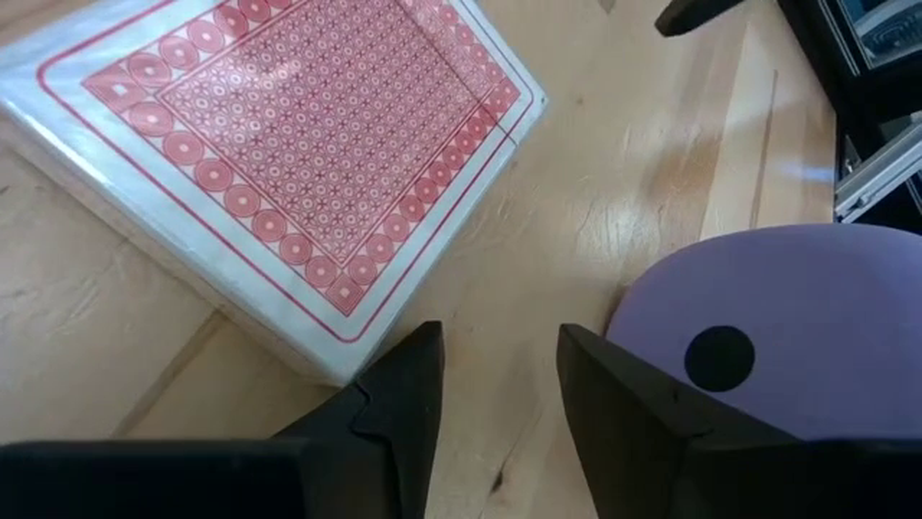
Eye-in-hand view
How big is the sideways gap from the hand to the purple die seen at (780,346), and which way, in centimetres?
5.9 right
